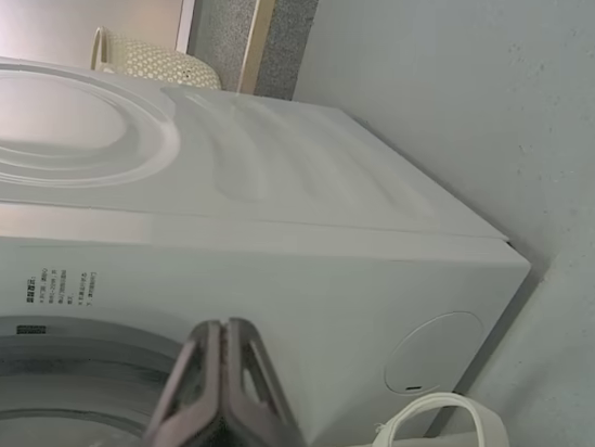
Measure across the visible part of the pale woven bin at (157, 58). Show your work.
Real size ≈ 22.7 cm
Edge pixels: (94, 48), (210, 67)
Size in pixels = √((210 − 94)² + (67 − 48)²) = 118 px
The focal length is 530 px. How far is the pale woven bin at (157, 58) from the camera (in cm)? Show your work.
Depth = focal length × real size / size in pixels = 530 × 22.7 / 118 = 102.0 cm
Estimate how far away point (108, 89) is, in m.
0.617
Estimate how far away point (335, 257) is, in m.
0.443
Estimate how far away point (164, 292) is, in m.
0.416
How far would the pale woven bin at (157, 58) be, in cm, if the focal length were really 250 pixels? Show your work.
Depth = focal length × real size / size in pixels = 250 × 22.7 / 118 = 48.1 cm
